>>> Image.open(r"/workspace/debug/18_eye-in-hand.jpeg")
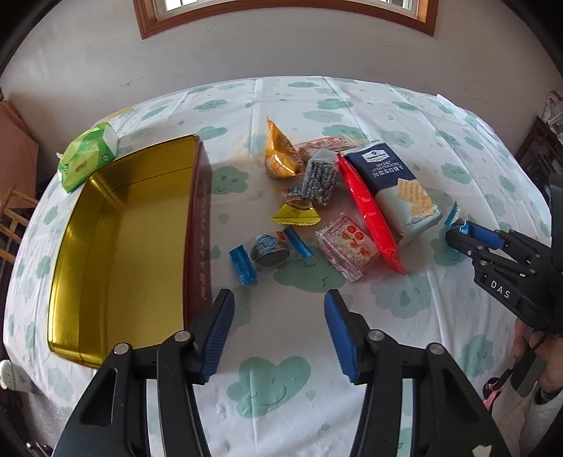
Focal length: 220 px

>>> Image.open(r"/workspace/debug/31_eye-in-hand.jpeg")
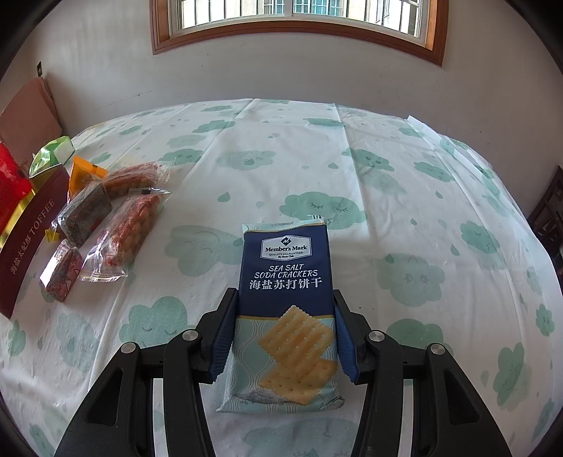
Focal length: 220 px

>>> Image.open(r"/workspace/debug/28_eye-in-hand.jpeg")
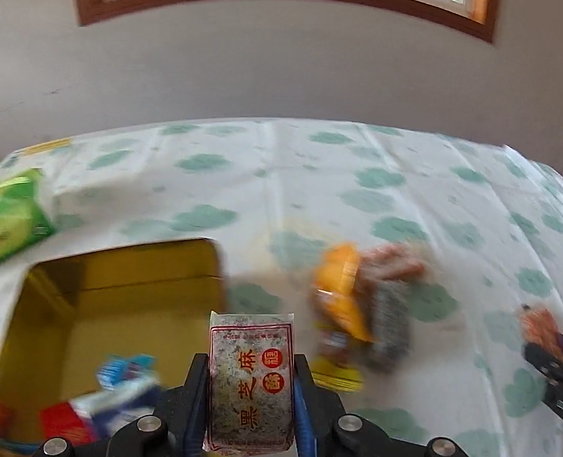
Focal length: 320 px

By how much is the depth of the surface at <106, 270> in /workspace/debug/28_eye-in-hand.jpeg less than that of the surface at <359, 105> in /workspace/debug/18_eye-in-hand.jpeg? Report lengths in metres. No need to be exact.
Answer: 0.15m
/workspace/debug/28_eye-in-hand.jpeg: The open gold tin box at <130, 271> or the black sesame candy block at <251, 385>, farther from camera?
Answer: The open gold tin box
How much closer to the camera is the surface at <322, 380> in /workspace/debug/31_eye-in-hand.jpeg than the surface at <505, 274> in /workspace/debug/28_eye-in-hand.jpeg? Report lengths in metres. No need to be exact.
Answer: 0.22m
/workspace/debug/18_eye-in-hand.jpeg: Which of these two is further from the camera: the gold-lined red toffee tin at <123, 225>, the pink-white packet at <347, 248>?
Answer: The gold-lined red toffee tin
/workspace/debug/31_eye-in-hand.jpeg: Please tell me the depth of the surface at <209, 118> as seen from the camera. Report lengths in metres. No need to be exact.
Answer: 0.33m
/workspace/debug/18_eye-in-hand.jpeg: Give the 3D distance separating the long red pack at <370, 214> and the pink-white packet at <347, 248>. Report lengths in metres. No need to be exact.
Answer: 0.03m
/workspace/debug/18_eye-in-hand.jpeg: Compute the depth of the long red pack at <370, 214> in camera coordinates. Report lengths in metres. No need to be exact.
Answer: 0.16m
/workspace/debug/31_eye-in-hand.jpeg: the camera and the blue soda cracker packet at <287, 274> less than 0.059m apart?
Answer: No
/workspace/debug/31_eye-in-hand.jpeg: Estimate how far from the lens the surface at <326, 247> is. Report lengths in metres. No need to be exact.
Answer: 0.12m
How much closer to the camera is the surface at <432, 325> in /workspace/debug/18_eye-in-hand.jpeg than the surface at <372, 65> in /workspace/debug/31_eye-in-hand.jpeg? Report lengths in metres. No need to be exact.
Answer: 0.56m
